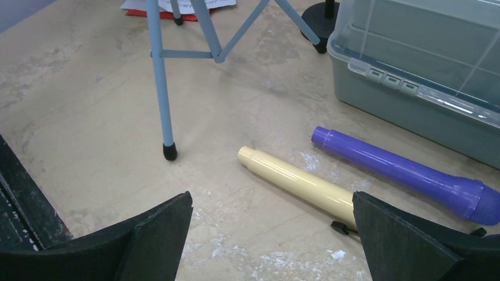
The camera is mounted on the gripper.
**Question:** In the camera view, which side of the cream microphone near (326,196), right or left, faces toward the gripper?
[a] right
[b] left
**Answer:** b

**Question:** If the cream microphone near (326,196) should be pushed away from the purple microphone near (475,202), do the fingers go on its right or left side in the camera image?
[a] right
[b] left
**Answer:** a

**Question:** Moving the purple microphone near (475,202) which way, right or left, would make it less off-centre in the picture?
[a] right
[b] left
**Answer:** b

